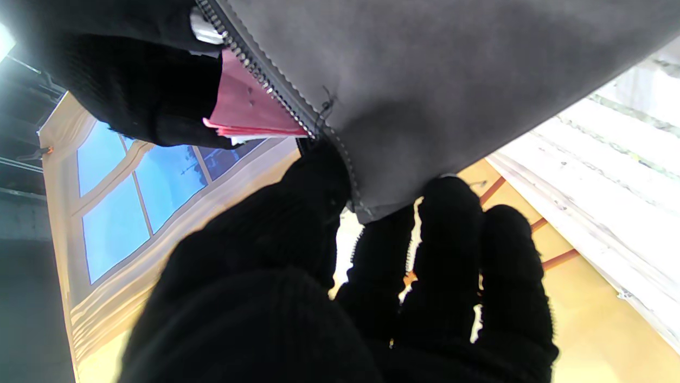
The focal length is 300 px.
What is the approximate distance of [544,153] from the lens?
34.1cm

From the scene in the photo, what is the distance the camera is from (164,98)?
146 millimetres

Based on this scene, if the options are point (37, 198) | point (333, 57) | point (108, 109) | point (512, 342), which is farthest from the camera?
point (37, 198)

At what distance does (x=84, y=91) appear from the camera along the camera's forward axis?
0.133 metres

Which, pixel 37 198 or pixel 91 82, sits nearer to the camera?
pixel 91 82

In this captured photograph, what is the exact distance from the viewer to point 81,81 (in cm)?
13.0

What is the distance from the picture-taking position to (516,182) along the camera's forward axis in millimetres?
478

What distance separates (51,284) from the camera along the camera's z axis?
2.107 meters

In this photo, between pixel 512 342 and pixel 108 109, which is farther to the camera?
pixel 108 109

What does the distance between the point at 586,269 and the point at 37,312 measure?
9.704 feet

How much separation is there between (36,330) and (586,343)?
288.4 cm

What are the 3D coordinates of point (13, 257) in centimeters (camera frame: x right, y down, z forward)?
(-230.8, 46.4, 202.0)

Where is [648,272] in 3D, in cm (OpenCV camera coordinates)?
(33.8, 8.9, 31.9)

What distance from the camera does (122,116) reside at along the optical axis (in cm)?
14.0

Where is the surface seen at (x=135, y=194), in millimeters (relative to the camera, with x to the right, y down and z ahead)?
(-532, 7, 762)

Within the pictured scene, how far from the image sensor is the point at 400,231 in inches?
5.42

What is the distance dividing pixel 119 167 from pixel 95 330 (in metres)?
0.420

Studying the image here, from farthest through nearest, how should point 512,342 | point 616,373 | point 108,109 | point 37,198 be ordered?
1. point 37,198
2. point 616,373
3. point 108,109
4. point 512,342

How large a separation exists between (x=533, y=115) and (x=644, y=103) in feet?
0.415

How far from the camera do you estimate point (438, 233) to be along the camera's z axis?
10.8cm

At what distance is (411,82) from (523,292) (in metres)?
0.087

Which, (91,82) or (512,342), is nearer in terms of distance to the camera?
(512,342)

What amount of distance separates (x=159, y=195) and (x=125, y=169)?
17.6cm
